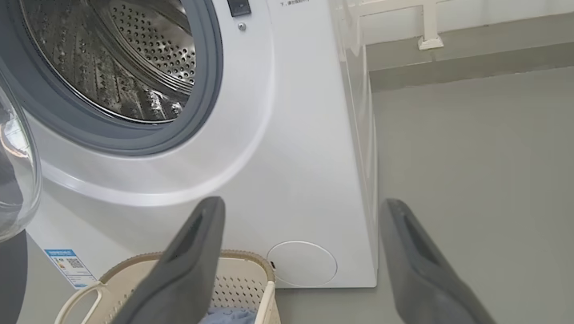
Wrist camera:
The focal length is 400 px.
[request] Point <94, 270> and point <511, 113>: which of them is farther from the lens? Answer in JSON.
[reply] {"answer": "point <511, 113>"}
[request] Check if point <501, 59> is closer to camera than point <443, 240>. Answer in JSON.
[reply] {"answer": false}
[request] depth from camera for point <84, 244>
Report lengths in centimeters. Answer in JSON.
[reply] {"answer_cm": 68.2}
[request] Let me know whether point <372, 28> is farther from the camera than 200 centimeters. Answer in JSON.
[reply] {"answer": false}
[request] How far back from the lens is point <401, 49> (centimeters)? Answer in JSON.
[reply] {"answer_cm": 129.3}
